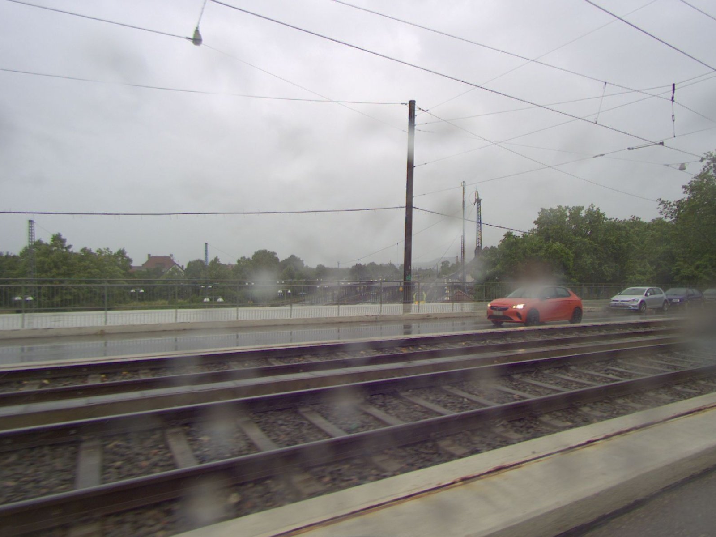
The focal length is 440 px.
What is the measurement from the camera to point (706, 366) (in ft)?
21.6

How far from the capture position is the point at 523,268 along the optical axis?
127 feet

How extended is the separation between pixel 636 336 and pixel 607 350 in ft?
7.40

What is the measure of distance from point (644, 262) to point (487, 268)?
78.3ft

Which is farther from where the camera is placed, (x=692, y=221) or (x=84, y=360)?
(x=692, y=221)

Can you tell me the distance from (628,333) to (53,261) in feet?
263

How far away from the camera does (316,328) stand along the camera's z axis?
17.0 meters

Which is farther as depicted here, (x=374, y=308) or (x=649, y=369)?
(x=374, y=308)

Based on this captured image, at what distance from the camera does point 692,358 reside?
770 cm

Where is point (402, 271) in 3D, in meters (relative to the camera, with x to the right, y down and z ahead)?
(2.63, 0.16, 25.50)

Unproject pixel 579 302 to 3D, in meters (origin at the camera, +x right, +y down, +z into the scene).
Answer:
(8.49, 1.26, 16.66)

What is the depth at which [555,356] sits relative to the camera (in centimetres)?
713

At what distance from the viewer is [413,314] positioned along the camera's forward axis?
19.4 metres

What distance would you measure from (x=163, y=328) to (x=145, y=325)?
52cm

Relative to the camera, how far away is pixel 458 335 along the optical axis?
10.1 m

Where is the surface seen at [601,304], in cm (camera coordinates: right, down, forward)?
(1492, 214, 2662)

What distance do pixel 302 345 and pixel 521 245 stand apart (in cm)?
3204

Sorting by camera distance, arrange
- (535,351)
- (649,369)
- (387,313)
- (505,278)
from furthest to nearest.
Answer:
1. (505,278)
2. (387,313)
3. (535,351)
4. (649,369)

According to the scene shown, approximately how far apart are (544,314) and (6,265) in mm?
96098

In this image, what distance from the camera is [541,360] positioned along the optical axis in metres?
6.94

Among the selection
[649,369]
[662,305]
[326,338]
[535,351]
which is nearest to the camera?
[649,369]

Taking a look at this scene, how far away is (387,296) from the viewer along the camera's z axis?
24.3m

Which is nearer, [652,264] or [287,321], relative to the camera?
[287,321]
